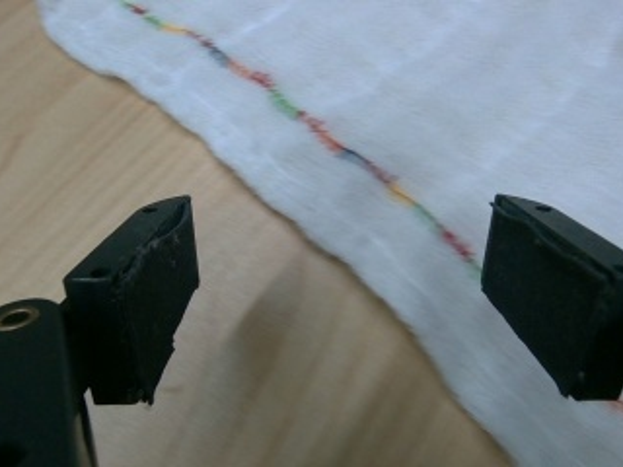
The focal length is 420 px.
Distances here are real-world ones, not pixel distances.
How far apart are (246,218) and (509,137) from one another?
8.7cm

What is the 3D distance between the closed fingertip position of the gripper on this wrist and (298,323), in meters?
0.033

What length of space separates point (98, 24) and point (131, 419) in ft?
0.498

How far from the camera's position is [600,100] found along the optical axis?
0.137m

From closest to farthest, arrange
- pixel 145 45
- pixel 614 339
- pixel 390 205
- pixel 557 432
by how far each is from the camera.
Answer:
pixel 614 339 → pixel 557 432 → pixel 390 205 → pixel 145 45

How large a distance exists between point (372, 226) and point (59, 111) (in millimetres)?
122

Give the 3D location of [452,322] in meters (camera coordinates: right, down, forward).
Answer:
(0.039, 0.024, 0.115)

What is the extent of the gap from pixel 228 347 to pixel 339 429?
1.44 inches

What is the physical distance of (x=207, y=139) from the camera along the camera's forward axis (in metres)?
0.145

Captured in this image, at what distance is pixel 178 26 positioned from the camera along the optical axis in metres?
0.167

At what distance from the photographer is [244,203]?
13.4cm

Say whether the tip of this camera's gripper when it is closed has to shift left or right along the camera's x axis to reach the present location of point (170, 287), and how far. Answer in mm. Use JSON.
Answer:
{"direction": "left", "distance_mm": 34}

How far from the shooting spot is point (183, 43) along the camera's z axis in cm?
16.3

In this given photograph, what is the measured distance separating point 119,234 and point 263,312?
0.051m

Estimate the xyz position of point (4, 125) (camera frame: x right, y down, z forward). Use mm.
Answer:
(-112, -39, 153)

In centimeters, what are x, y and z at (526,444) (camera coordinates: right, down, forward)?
(5.3, 5.2, 10.3)

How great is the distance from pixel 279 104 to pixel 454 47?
2.58 inches

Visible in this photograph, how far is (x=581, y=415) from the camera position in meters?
0.104

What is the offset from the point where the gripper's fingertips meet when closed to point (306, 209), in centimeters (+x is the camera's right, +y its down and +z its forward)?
(-0.7, -0.3, 2.3)

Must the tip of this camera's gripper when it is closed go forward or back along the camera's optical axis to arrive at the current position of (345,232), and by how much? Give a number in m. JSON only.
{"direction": "forward", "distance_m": 0.020}

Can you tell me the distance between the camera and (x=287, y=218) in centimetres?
13.1

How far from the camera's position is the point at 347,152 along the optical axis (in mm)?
138

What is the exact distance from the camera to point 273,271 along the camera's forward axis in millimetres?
125

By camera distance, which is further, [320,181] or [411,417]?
[320,181]

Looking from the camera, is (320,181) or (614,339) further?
(320,181)

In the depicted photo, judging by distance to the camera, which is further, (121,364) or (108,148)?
(108,148)

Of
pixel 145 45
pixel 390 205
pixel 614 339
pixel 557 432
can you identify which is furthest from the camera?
pixel 145 45
